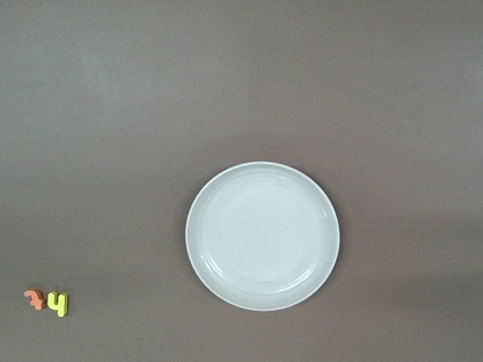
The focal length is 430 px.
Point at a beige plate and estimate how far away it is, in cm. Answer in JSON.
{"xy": [264, 234], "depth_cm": 56.8}
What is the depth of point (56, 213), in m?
0.570
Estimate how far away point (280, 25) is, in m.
0.516
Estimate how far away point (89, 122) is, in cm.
54.4
